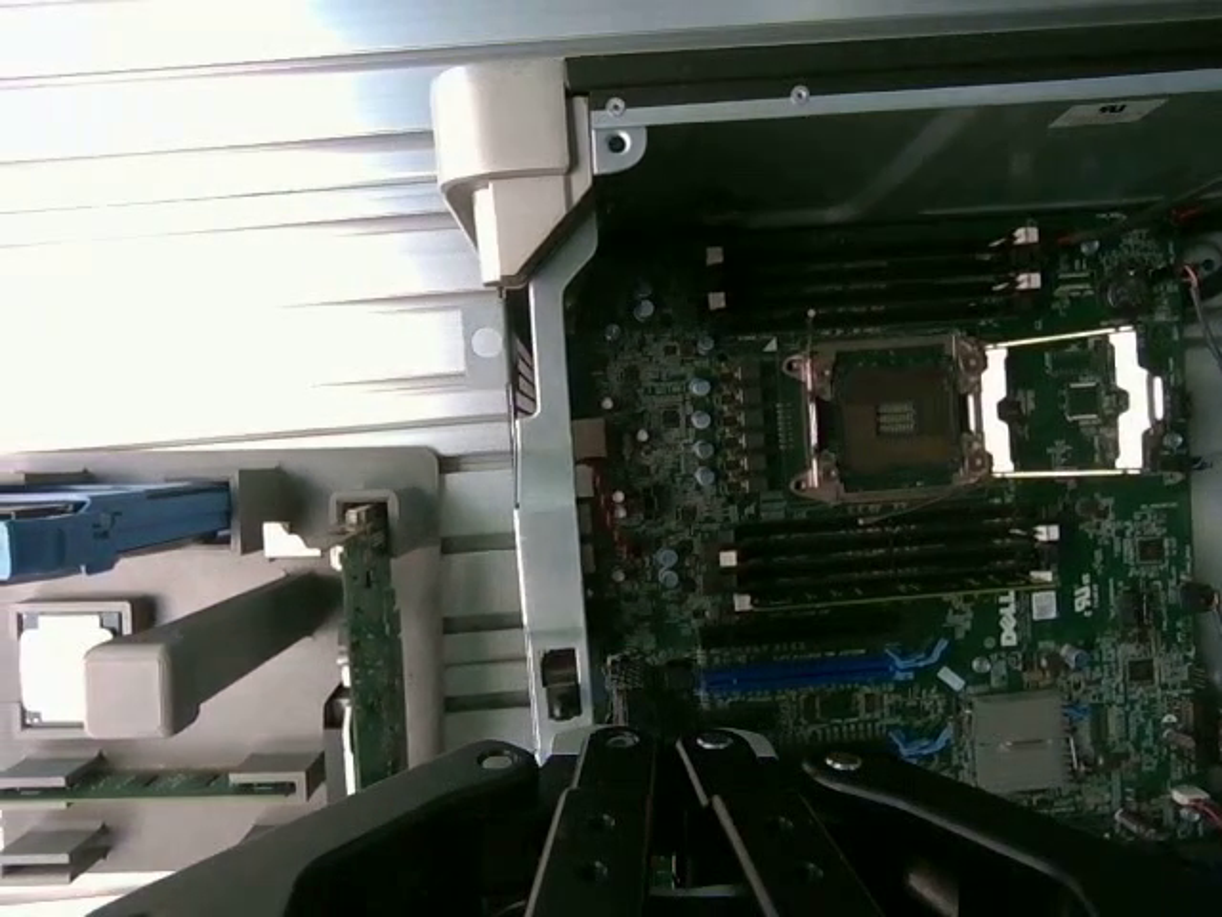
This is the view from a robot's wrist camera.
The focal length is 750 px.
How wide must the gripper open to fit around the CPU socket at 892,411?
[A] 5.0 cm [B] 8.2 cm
B
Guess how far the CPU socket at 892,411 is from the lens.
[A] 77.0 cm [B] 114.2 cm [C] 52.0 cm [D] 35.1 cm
D
